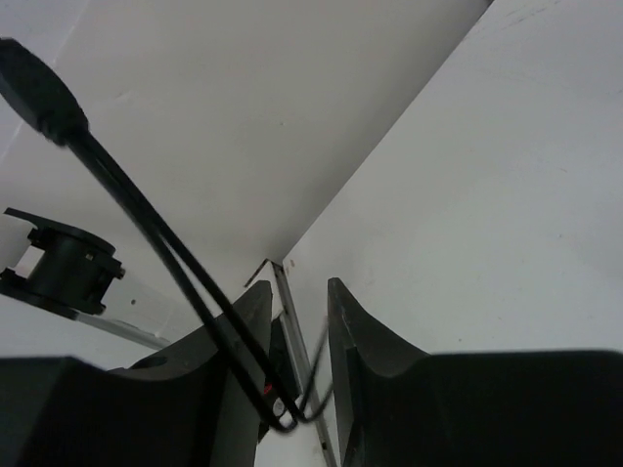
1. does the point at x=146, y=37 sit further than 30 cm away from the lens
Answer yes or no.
yes
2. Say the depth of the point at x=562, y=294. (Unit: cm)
Depth: 35.3 cm.
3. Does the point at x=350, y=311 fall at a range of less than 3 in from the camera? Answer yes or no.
no
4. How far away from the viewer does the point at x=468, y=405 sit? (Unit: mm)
Close to 31 mm.
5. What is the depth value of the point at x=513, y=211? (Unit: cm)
Around 44.3 cm.
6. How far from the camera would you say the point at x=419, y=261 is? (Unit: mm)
527 mm or so.
